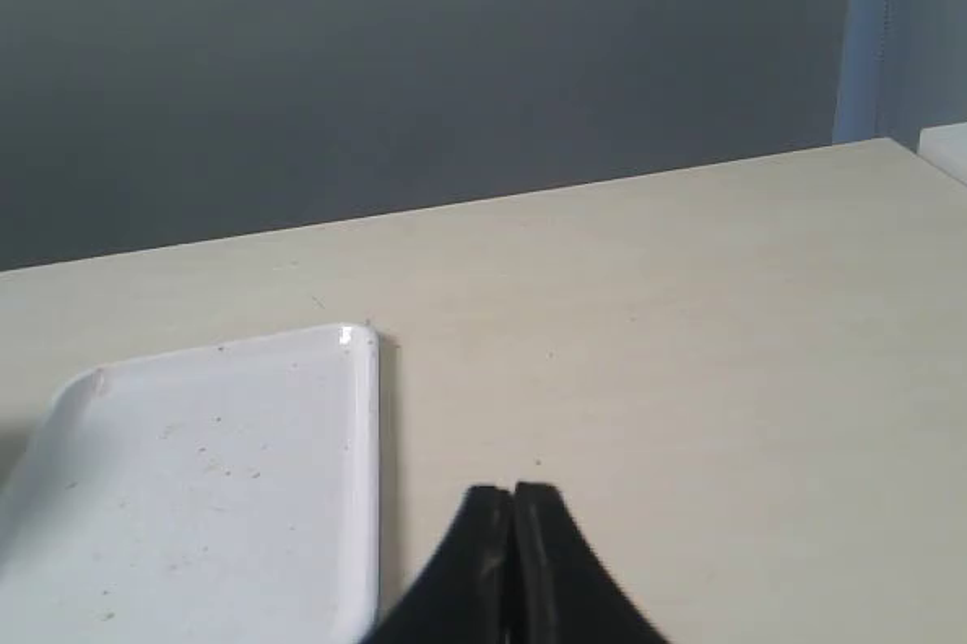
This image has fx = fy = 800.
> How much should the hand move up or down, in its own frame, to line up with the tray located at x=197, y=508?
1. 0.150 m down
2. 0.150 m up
1
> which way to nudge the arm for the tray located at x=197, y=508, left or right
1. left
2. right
1
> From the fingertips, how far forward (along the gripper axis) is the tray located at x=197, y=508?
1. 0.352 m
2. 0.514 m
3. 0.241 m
3
